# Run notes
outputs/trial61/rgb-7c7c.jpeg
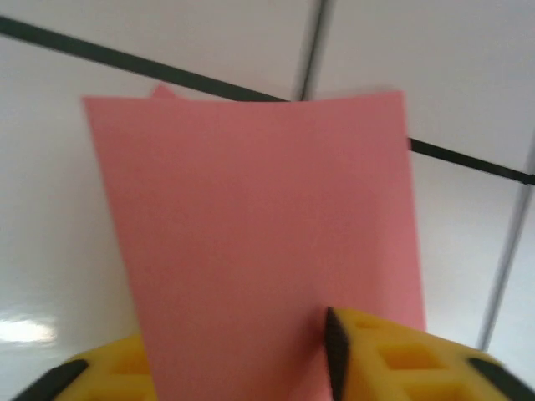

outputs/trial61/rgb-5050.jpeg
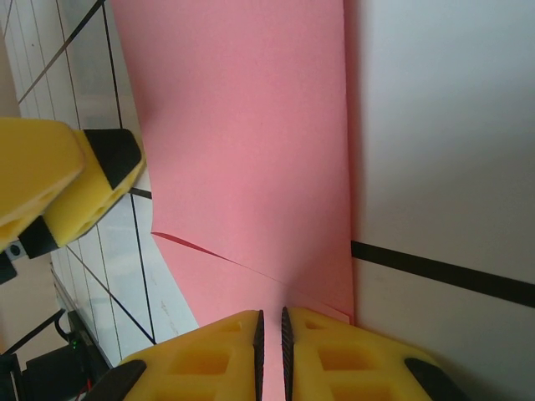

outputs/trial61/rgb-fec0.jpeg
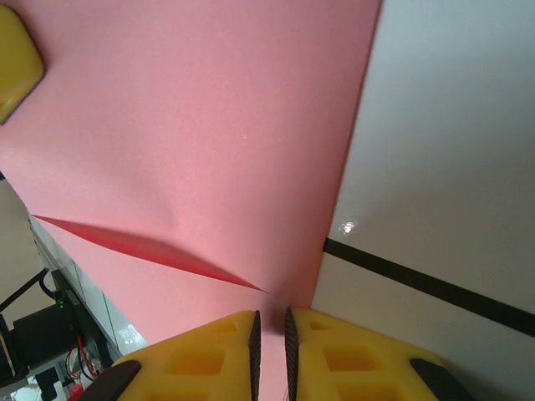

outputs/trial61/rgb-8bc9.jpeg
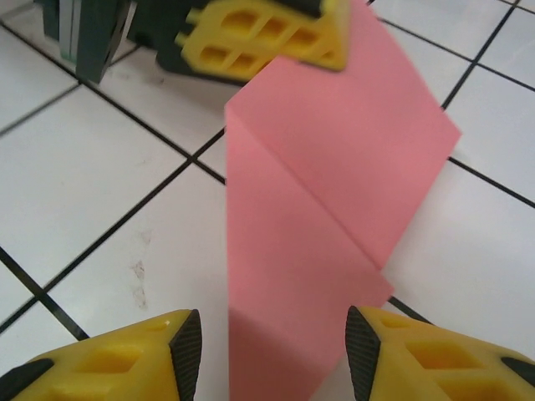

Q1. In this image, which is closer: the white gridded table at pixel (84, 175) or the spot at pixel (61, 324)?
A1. The spot at pixel (61, 324).

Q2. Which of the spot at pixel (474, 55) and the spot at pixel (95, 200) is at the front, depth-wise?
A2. The spot at pixel (95, 200).

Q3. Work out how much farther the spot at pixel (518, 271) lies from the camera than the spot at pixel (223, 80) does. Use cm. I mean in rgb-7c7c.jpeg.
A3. Approximately 5 cm.

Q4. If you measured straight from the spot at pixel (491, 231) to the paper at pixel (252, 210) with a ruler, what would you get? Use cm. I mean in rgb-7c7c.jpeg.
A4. Approximately 10 cm.

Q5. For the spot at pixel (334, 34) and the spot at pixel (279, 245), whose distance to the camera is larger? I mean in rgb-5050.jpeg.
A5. The spot at pixel (279, 245).

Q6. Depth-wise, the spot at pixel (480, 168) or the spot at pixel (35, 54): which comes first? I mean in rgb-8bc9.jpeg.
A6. The spot at pixel (480, 168).

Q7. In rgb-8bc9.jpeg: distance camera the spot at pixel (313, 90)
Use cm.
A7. Approximately 12 cm.

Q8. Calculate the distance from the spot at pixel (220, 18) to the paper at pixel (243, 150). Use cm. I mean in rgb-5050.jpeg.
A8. Approximately 4 cm.

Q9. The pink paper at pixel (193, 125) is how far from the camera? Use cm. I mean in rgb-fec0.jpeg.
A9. Approximately 10 cm.

